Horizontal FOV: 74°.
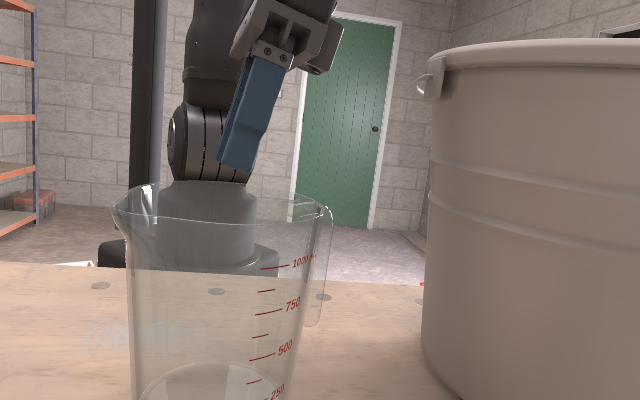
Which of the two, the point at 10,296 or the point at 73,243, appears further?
the point at 73,243

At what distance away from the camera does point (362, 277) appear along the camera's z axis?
3.04 m

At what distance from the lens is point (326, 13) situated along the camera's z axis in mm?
266

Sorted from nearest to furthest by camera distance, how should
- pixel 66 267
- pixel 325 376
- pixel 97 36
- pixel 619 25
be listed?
pixel 325 376
pixel 66 267
pixel 619 25
pixel 97 36

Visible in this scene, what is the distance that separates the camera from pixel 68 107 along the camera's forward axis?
12.543 ft

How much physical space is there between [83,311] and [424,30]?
4285mm

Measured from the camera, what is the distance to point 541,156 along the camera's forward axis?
26.0 centimetres

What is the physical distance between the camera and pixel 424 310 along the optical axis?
385 millimetres

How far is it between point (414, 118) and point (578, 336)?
13.737 ft

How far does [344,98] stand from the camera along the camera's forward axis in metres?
4.14

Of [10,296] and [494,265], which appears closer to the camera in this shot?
[494,265]

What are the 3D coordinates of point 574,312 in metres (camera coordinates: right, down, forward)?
(0.159, 0.070, 0.267)

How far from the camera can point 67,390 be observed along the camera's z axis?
291mm

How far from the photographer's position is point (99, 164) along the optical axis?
395.8cm

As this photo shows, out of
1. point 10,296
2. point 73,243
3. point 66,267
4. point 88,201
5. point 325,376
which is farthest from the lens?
point 88,201

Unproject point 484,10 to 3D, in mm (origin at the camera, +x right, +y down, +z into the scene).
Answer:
(1366, -1574, 3549)

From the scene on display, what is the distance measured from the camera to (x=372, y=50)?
160.95 inches

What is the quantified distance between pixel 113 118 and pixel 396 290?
398.9cm

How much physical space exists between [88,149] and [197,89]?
387.4 cm

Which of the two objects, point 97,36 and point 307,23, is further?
point 97,36

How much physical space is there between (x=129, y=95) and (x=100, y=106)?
0.28 meters

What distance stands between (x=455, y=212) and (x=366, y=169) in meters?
4.03

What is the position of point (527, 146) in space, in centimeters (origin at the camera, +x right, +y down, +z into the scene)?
(12.8, -3.3, 26.4)
